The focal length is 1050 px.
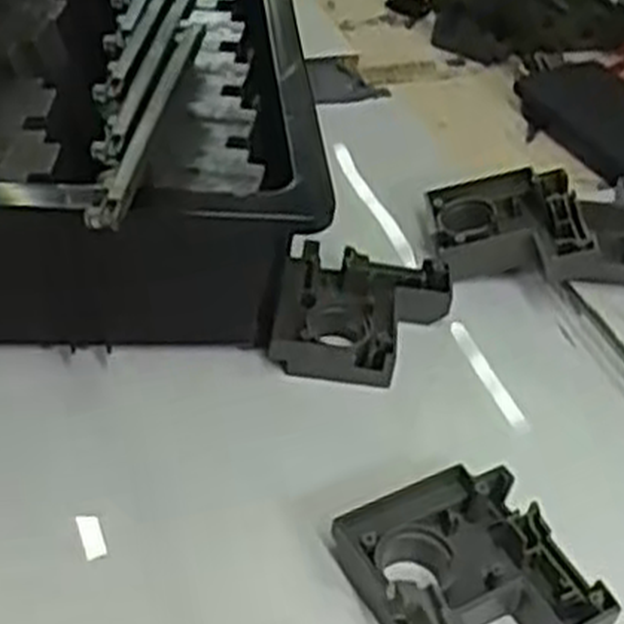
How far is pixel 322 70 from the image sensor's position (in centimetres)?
68.9

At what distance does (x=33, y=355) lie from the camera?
0.48 metres

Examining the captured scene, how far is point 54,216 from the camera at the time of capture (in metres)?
0.41

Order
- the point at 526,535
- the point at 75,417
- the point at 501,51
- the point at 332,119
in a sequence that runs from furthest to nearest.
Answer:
the point at 501,51
the point at 332,119
the point at 75,417
the point at 526,535

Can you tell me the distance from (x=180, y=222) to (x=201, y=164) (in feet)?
0.14

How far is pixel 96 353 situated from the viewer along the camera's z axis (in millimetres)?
484

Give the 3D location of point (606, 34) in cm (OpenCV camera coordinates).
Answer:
(23.1, -21.7, 81.7)

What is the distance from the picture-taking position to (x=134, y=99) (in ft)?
1.46

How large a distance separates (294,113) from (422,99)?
0.25 metres

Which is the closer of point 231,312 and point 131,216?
point 131,216

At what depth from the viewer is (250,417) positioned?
0.46m

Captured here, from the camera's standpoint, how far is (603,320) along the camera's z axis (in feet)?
1.78

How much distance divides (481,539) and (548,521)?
2.8 cm

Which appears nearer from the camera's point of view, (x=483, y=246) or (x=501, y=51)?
(x=483, y=246)

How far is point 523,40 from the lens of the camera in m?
0.76

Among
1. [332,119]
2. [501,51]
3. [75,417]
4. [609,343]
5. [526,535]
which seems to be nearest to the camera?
[526,535]

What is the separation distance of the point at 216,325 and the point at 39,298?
78mm

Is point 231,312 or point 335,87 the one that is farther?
point 335,87

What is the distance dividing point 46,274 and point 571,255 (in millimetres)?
246

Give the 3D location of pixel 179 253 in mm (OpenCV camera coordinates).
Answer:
(-54, -24, 434)

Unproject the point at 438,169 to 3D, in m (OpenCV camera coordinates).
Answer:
(0.081, -0.091, 0.668)

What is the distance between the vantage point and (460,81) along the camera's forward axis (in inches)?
29.10

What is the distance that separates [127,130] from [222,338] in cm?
11.2
